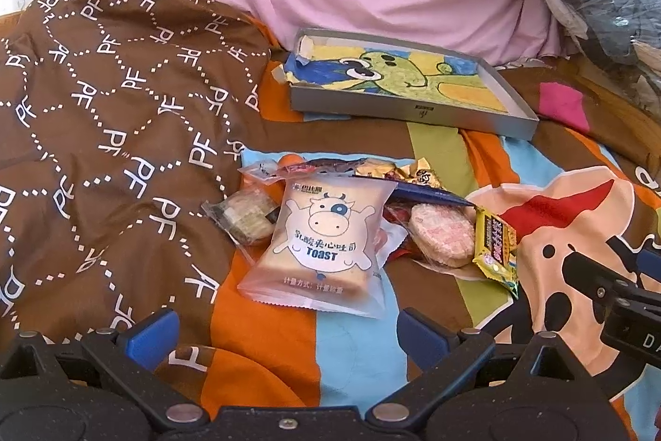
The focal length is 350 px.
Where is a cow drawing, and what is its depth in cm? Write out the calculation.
Position in the image: (327, 236)
Opposite edges: (286, 229), (367, 235)
Size in pixels = √((367 − 286)² + (235 − 229)²) = 81 px
Real size ≈ 6.2 cm
Depth = focal length × real size / size in pixels = 350 × 6.2 / 81 = 26.8 cm
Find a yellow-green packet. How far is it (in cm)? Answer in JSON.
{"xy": [495, 258], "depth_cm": 26.9}
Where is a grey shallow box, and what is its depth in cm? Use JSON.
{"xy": [382, 66], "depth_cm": 53.8}
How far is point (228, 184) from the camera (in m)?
0.330
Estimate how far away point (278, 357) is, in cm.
19.6
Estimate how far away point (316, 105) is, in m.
0.417
